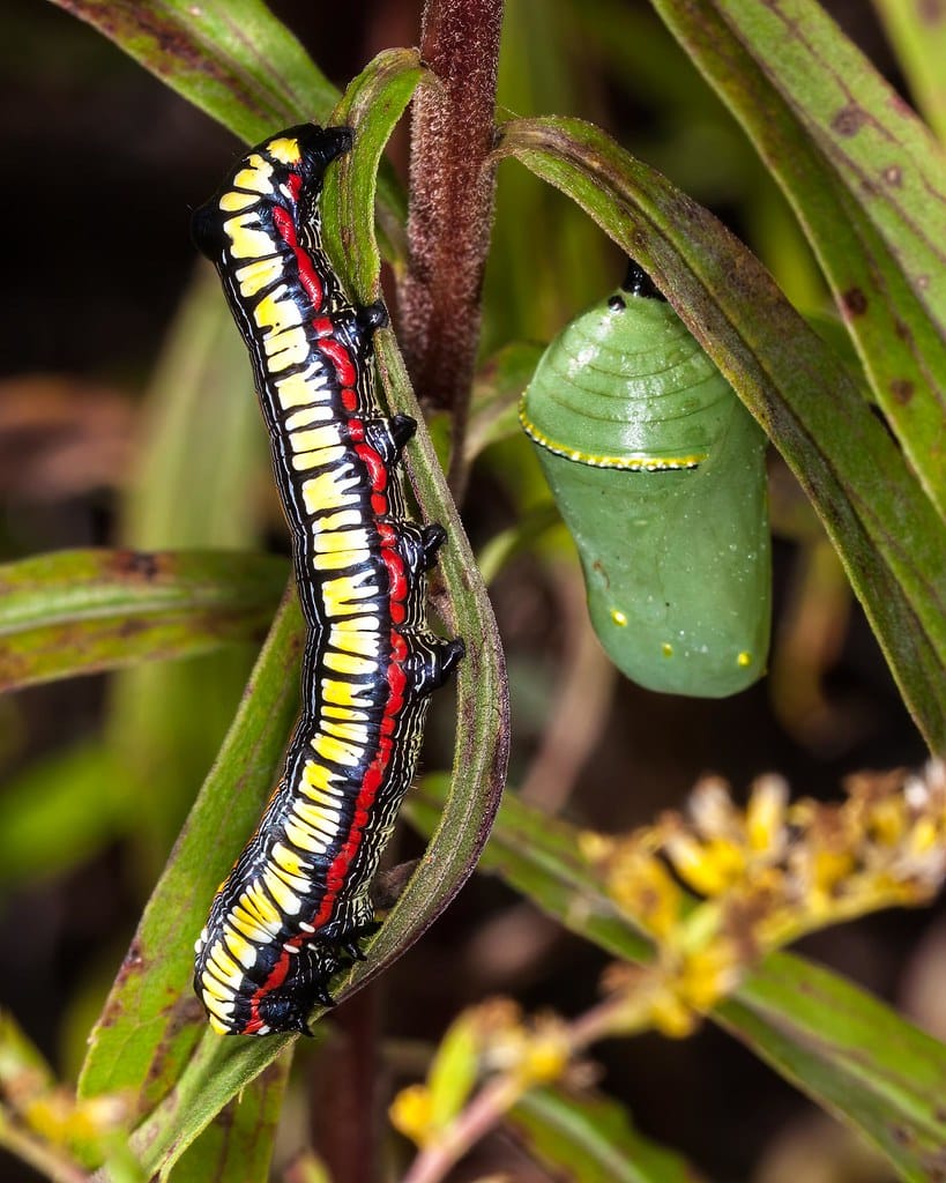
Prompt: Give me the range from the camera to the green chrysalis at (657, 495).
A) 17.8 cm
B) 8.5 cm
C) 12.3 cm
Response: C

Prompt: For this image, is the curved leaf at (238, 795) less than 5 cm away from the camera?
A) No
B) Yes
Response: A

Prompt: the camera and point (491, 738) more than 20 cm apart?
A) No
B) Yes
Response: A

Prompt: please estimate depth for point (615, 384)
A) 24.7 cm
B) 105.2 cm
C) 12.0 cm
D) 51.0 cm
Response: C

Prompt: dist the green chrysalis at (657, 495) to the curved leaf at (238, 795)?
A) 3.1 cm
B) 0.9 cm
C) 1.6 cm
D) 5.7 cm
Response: A

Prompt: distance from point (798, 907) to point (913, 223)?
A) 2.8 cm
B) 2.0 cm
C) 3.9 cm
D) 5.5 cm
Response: C

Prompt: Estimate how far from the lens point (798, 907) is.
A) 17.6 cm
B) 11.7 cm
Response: B

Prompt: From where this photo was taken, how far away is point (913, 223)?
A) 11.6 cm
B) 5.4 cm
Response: A

